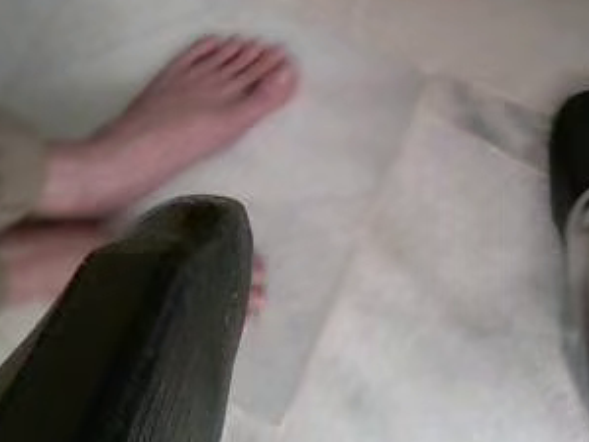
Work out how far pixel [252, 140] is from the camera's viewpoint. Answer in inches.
26.9 inches
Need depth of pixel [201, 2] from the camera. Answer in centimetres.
69.1 centimetres
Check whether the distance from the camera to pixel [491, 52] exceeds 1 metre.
no
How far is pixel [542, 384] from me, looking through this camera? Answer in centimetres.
60.2 centimetres
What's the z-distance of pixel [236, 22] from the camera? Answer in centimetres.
68.2 centimetres
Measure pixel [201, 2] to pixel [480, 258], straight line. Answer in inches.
12.7 inches
